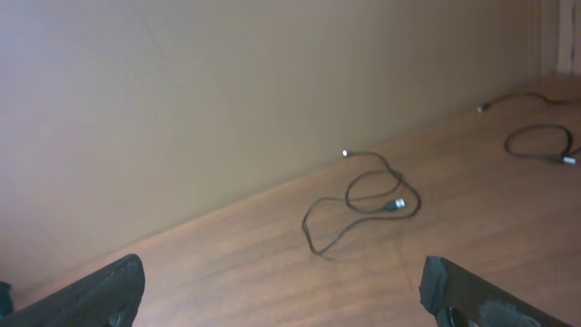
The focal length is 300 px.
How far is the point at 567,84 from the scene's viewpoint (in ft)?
1.95

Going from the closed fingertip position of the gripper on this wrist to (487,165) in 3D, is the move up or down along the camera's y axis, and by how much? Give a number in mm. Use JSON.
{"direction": "up", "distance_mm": 30}

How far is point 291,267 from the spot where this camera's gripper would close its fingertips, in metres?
0.44

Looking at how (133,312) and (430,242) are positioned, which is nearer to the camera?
(133,312)

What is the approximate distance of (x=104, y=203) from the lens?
0.77 metres

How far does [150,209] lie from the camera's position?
786 mm

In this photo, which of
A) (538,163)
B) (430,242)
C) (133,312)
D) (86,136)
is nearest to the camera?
(133,312)

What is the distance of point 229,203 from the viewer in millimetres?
786

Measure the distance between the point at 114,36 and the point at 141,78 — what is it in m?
0.09

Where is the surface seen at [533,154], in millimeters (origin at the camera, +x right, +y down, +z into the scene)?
(407, -13, 483)

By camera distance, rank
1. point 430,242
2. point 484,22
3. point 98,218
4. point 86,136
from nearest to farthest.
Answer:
point 430,242
point 484,22
point 86,136
point 98,218

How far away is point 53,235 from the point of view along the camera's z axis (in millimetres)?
810

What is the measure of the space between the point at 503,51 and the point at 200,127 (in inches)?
26.98

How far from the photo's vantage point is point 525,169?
466mm

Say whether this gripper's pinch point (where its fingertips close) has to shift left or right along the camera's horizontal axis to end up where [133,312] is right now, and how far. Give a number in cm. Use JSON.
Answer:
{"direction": "left", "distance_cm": 4.7}

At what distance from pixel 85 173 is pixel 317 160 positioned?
57.6 cm

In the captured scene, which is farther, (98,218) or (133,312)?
(98,218)

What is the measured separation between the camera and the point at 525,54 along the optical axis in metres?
0.63

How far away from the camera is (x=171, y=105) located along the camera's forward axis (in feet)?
2.14

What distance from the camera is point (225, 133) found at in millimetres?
692

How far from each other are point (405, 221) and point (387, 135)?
11.14 inches

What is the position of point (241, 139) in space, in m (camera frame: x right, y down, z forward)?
(-0.111, -0.055, 0.700)

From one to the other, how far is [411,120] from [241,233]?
0.47m

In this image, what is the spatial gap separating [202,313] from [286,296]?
15.9cm

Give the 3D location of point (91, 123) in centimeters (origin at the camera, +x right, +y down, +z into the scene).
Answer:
(-44.8, -9.0, 66.5)

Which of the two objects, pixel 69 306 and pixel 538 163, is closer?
pixel 69 306

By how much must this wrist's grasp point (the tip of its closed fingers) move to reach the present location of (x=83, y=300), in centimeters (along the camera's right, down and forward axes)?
(-4.7, -0.3, -2.8)
